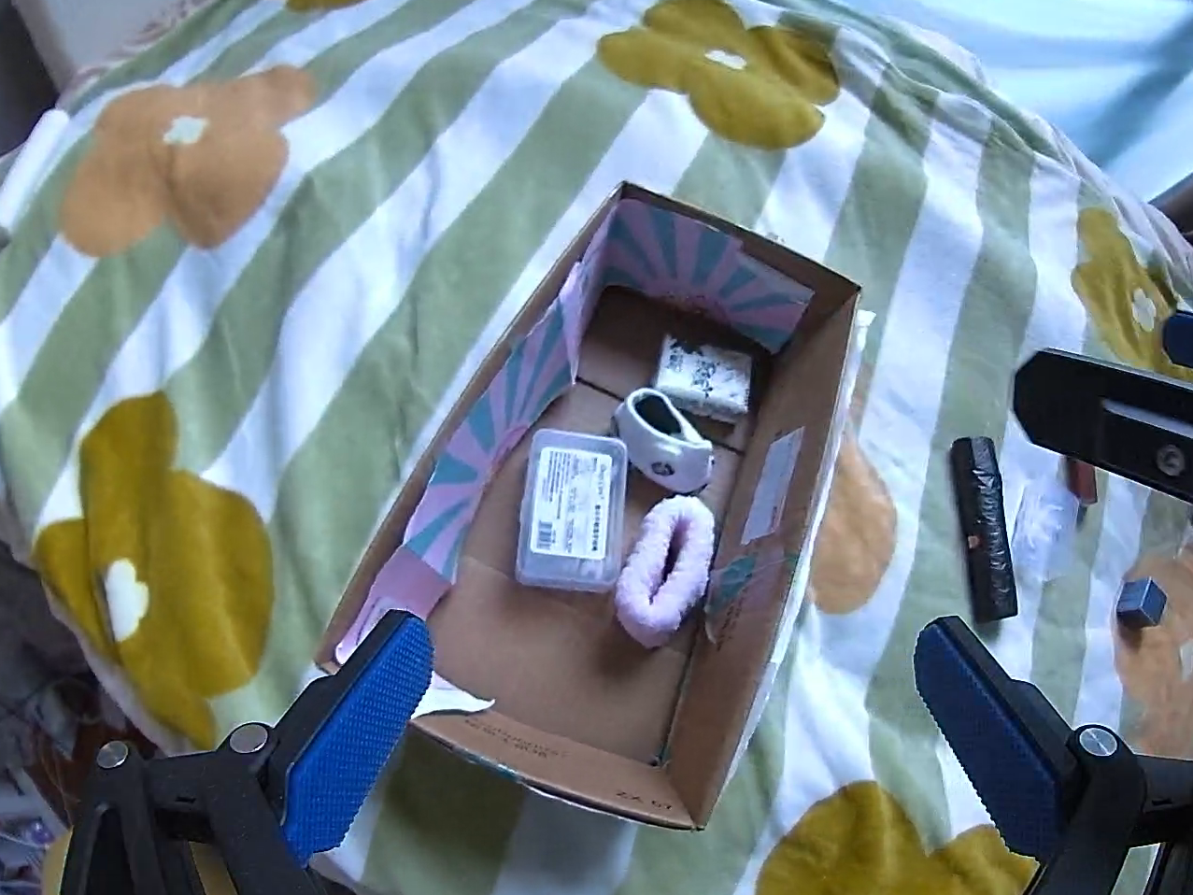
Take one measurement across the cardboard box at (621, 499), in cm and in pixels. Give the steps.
Real size ≈ 18.2 cm
Endpoints: (449, 415), (803, 589)
Size in pixels = √((803 − 449)² + (589 − 415)²) = 394 px
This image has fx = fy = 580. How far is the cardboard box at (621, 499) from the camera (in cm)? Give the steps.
Depth = focal length × real size ÷ size in pixels = 580 × 18.2 ÷ 394 = 26.8 cm
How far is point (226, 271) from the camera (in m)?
0.32
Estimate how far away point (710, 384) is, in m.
0.38
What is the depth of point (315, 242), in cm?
34.5
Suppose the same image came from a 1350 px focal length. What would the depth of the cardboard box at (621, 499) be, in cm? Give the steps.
Depth = focal length × real size ÷ size in pixels = 1350 × 18.2 ÷ 394 = 62.4 cm
